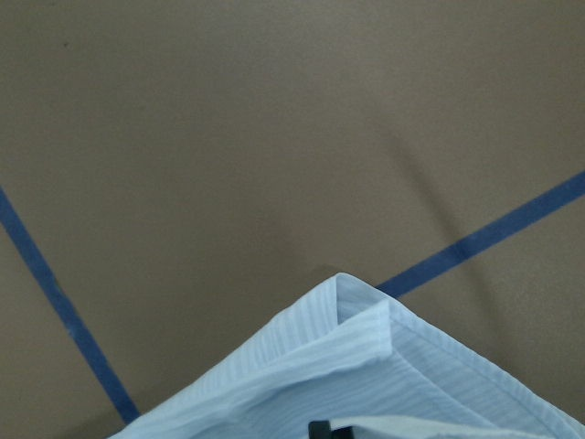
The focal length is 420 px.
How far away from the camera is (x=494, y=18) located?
189 mm

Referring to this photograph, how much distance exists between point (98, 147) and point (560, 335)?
238 millimetres

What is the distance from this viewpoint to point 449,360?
196 mm

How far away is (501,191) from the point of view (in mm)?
193

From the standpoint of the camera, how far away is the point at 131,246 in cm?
20.9

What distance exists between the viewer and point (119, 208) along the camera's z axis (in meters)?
0.209

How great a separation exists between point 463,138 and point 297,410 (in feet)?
0.483

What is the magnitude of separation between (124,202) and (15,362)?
0.325ft

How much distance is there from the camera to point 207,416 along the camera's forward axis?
191mm

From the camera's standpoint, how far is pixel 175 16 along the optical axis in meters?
0.203

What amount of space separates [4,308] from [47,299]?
0.074ft

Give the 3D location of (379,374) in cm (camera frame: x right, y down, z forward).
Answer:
(4.0, 7.2, 19.5)

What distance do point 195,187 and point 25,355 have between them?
0.121 meters

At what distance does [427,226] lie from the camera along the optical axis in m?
0.197

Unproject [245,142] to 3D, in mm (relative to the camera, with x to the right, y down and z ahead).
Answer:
(-23, -37, 203)

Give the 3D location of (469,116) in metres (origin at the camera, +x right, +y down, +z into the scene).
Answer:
(0.080, -0.046, 0.192)

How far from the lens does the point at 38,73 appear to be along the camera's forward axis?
0.209 metres

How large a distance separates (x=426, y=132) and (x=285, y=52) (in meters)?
0.076
